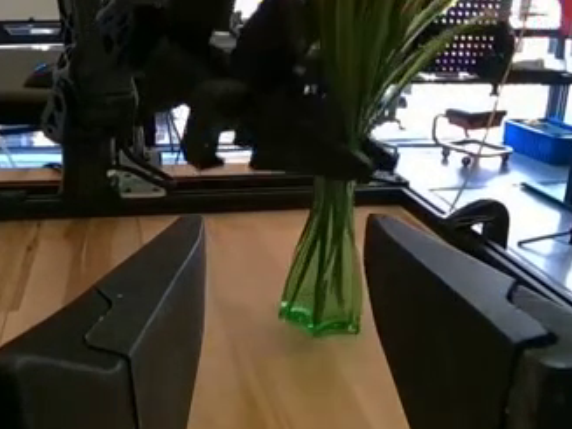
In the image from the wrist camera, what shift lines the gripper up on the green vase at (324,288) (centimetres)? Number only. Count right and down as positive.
(4.9, 18.3)
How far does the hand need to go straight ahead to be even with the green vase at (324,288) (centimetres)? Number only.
24.3
